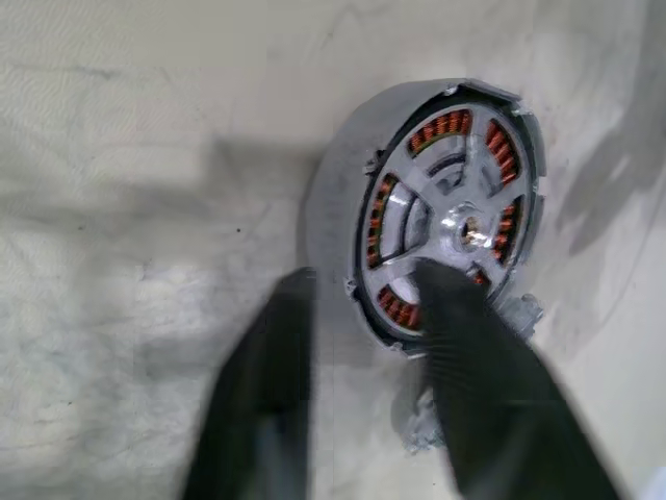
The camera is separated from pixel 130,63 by 10.7 cm.
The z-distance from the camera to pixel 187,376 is 14.1 cm.
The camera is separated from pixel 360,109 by 14.3 cm.
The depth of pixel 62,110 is 10.2 cm.
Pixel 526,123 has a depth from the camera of 13.7 cm.
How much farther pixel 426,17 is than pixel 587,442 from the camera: 9.4 cm.
